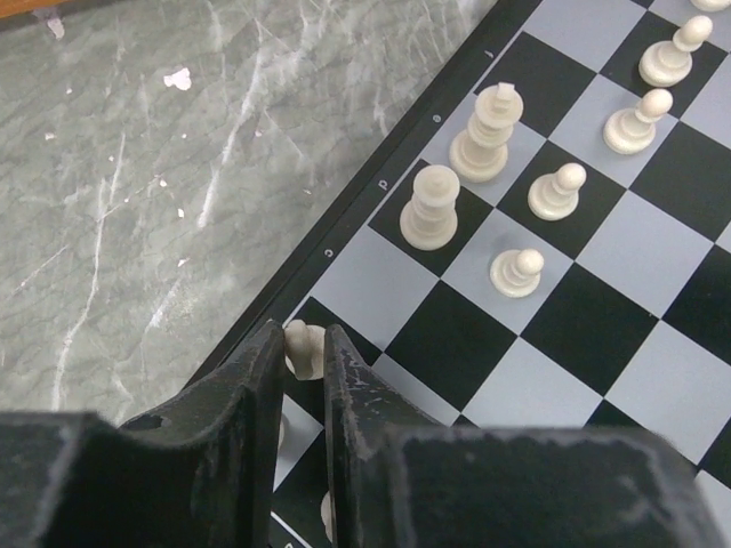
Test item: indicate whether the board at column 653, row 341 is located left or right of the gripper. right
